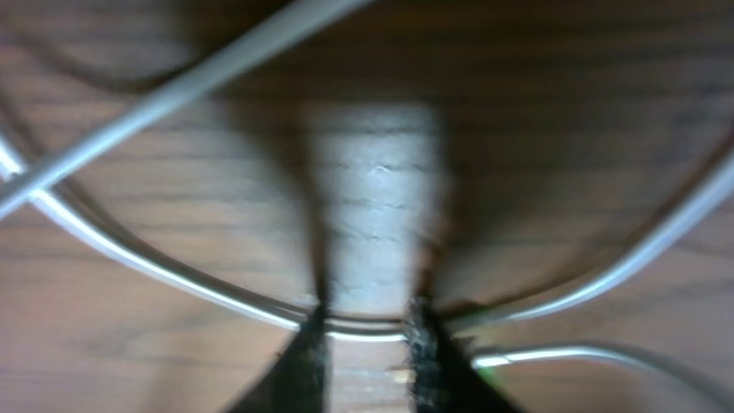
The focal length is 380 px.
**Question:** How far back from the lens is pixel (287, 297)?
**Answer:** 9.1 cm.

**Question:** Between pixel (228, 304) and pixel (304, 310), what's the distance?
**Answer:** 2.0 cm.

**Question:** Is the separation between pixel (272, 178) and the camera under 3 cm? Write 1 for yes and 0 for no.
**Answer:** 0

**Question:** Tell me the distance from the viewpoint to pixel (417, 304).
**Answer:** 9.1 cm.

